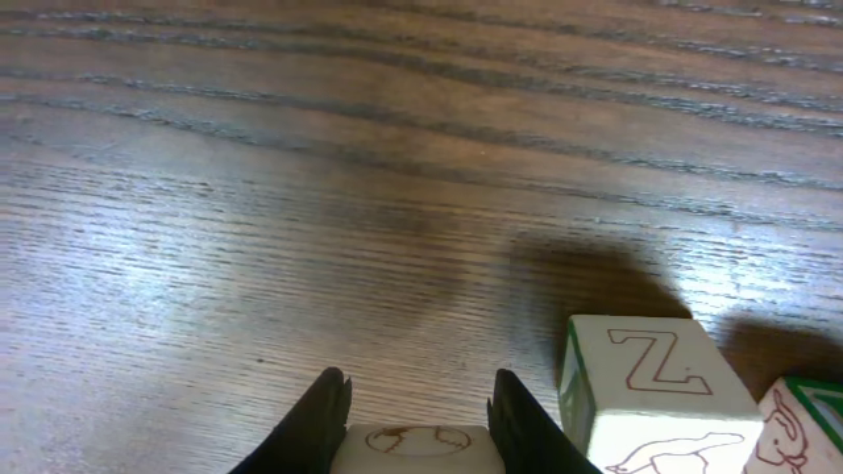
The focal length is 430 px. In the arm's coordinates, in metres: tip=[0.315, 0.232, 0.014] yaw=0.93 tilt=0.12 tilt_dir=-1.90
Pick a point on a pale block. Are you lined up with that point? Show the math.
Pale block: at (415, 447)
Where the gripper would land: (416, 392)
Error right in the picture ≈ 0.001 m
Error up in the picture ≈ 0.000 m
Picture right, in the arm's axes = (cos(yaw), sin(yaw)) = (cos(0.93), sin(0.93)) = (0.598, 0.802)
Picture up, in the arm's axes = (-sin(yaw), cos(yaw)) = (-0.802, 0.598)
Move = error right × picture right + error up × picture up = 0.001 × (0.598, 0.802) + 0.000 × (-0.802, 0.598) = (0.001, 0.001) m
New position = tip + move = (0.315, 0.232) + (0.001, 0.001) = (0.316, 0.233) m
Distance to move = √(0.001² + 0.001²) = 0.001 m
Lined up (within 0.02 m)? 0.001 < 0.02, so yes
